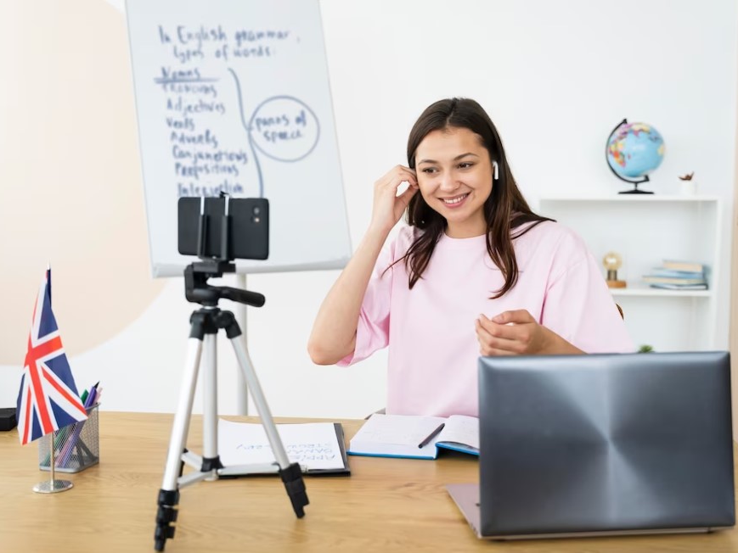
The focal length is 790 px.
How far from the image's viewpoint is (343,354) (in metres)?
1.88

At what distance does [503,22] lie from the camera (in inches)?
127

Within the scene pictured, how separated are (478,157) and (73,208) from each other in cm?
227

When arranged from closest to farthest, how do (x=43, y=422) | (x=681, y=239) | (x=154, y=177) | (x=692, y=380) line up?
(x=692, y=380), (x=43, y=422), (x=154, y=177), (x=681, y=239)

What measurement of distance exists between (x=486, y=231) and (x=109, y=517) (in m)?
1.17

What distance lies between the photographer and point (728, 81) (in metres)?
3.13

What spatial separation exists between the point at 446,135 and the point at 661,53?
5.60 feet

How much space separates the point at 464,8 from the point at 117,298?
6.35ft

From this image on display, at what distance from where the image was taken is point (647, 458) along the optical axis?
1.00 m

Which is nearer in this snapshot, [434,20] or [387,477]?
[387,477]

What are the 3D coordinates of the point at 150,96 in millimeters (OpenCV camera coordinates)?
(-719, -594, 2616)

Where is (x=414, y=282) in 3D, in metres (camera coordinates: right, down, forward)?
(0.11, 0.01, 1.94)

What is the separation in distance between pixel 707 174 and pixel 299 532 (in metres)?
2.65

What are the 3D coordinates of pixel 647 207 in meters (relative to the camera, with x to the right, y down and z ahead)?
(1.12, -0.28, 3.20)

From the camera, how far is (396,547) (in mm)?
1018

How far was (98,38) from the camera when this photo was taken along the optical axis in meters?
3.41

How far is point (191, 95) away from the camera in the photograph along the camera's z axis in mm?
2639

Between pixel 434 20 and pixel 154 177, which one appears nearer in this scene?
pixel 154 177

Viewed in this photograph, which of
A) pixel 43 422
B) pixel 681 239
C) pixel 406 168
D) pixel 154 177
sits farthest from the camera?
pixel 681 239

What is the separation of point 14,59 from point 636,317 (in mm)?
2873

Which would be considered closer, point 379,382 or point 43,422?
point 43,422

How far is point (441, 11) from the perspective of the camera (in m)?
3.24

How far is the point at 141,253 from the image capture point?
347 cm
